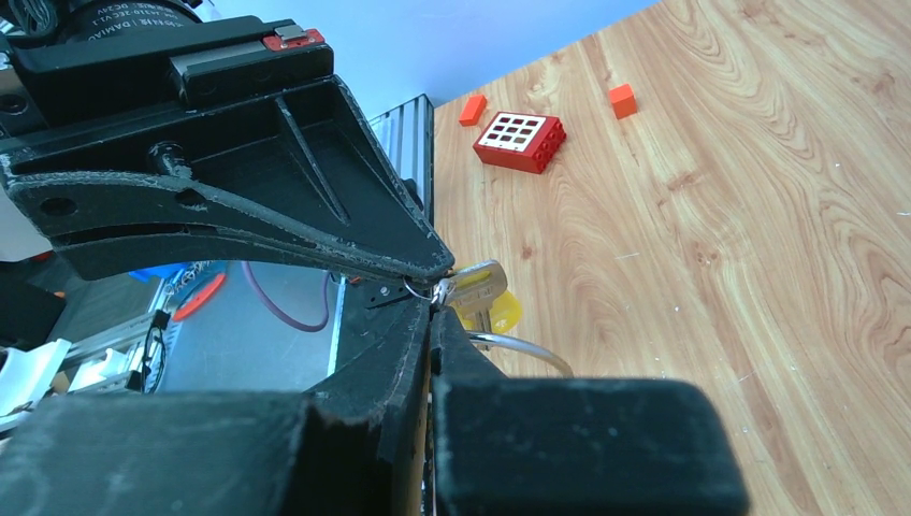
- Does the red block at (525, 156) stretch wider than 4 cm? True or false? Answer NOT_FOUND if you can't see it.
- True.
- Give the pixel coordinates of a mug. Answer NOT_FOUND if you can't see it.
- NOT_FOUND
